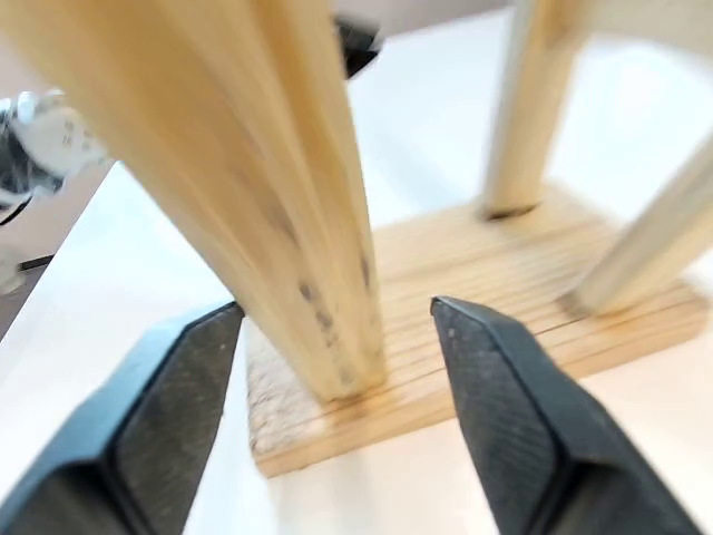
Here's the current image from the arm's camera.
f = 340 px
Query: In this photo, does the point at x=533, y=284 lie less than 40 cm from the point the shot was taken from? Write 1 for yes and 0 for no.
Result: 1
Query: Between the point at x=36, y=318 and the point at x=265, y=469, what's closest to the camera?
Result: the point at x=265, y=469
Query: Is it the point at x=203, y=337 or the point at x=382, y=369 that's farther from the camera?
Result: the point at x=382, y=369
